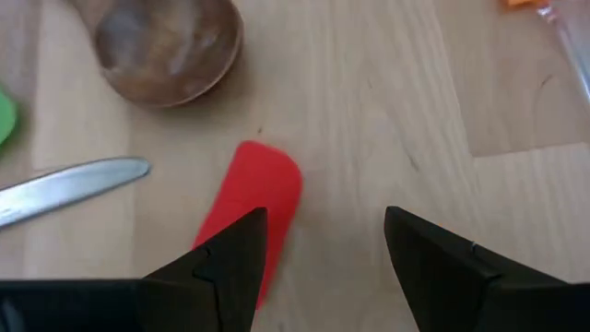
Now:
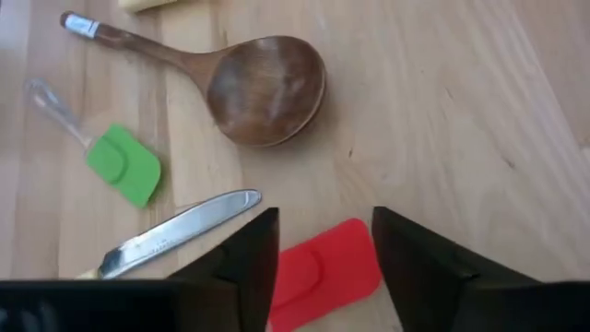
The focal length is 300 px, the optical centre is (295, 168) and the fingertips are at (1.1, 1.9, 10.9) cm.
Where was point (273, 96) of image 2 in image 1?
[176, 50]
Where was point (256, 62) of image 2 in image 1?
[162, 6]
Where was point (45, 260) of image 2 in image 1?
out of view
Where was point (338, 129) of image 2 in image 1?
[250, 102]
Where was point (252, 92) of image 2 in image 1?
[151, 41]
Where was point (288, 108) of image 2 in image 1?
[192, 67]
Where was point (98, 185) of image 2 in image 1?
out of view
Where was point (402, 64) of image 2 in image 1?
[327, 46]
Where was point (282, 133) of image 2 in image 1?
[181, 94]
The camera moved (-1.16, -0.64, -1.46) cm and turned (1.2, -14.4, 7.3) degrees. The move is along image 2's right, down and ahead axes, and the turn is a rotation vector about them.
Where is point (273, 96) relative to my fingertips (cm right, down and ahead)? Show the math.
Match in image 1: (176, 50)
Lens distortion: small
Without the rotation = (176, 50) rotated by (-1.2, 14.4, -7.3) degrees = (245, 75)
Disparity in x = 245 − 273 = -28 px
Pixels from centre = 245 − 295 = -50 px
Depth = (focal length × move right − pixels from centre × move ahead) ÷ disparity = (300 × (-1.16) − (-50) × (-1.46)) ÷ (-28) = (-348 − 73) ÷ (-28) = -421 ÷ (-28) = 15.0 cm
Right of the camera = (x − centre x) × depth ÷ focal length = (273 − 295) × 15.0 ÷ 300 = -1.1 cm
Down from the camera = (y − centre y) × depth ÷ focal length = (96 − 168) × 15.0 ÷ 300 = -3.6 cm
Offset = (right, down, depth) − fingertips = (-1.1, -3.6, 15.0) − (1.1, 1.9, 10.9) = (-2.2, -5.5, 4.1) cm
Is that point where the fingertips would close? no
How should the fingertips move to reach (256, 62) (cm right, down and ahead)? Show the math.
Match in image 1: (162, 6)
Lens distortion: small
Without the rotation = (162, 6) rotated by (-1.2, 14.4, -7.3) degrees = (229, 38)
Disparity in x = 229 − 256 = -27 px
Pixels from centre = 229 − 295 = -66 px
Depth = (focal length × move right − pixels from centre × move ahead) ÷ disparity = (300 × (-1.16) − (-66) × (-1.46)) ÷ (-27) = (-348 − 96.36) ÷ (-27) = -444.36 ÷ (-27) = 16.5 cm
Right of the camera = (x − centre x) × depth ÷ focal length = (256 − 295) × 16.5 ÷ 300 = -2.1 cm
Down from the camera = (y − centre y) × depth ÷ focal length = (62 − 168) × 16.5 ÷ 300 = -5.8 cm
Offset = (right, down, depth) − fingertips = (-2.1, -5.8, 16.5) − (1.1, 1.9, 10.9) = (-3.2, -7.7, 5.6) cm
Is that point where the fingertips would close? no
